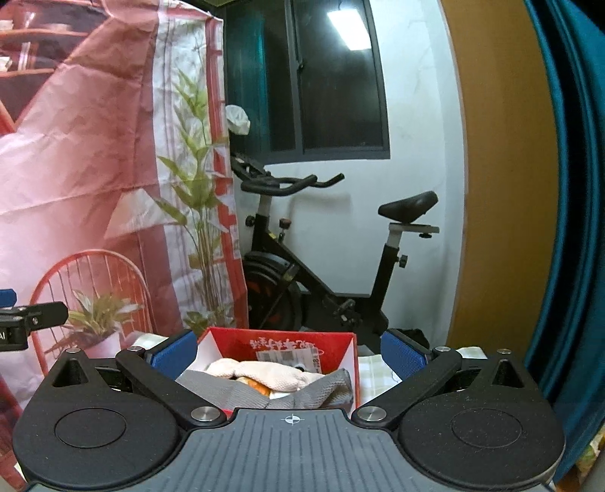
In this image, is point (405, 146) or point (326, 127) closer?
point (405, 146)

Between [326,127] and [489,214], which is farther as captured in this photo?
[326,127]

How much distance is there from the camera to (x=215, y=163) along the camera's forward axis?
1042mm

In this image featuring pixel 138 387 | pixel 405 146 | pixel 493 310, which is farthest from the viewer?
pixel 405 146

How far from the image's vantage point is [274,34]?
1.388 meters

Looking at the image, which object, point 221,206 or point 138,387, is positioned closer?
point 138,387

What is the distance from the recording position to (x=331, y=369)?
55.9 centimetres

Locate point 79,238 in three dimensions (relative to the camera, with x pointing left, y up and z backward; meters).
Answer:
(0.538, 0.065, -0.577)

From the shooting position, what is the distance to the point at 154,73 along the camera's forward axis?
696mm

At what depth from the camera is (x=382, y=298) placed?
3.783 ft

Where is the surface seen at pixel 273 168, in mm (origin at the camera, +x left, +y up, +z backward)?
(89, 532, -1514)

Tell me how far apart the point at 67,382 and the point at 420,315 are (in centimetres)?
156.0

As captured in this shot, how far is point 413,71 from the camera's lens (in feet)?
3.389

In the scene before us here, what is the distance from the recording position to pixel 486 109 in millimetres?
524

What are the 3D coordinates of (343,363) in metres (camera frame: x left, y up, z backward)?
(-0.108, -0.195, -0.529)

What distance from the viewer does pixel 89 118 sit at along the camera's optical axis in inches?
21.18

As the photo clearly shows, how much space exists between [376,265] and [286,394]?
108.6 cm

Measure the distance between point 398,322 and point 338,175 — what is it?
854 millimetres

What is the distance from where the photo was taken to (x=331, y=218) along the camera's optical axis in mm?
1443

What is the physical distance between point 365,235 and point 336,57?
1.051m

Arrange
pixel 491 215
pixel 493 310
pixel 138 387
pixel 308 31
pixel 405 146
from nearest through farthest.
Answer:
pixel 138 387
pixel 491 215
pixel 493 310
pixel 405 146
pixel 308 31

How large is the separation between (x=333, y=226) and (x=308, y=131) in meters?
0.574

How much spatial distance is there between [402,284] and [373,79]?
44.23 inches
